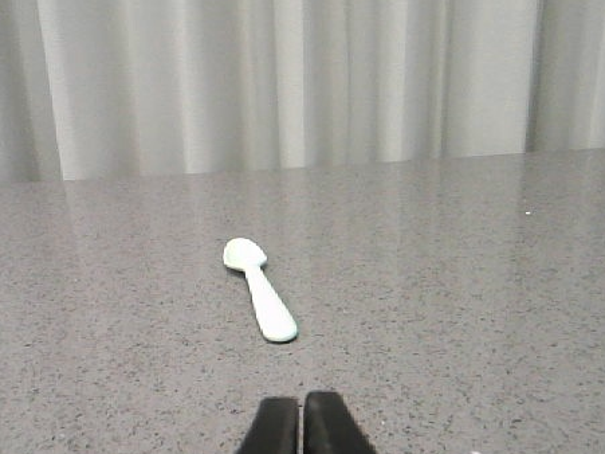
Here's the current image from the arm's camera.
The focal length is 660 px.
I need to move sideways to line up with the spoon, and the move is 3.3cm to the left.
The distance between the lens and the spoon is 50.3cm.
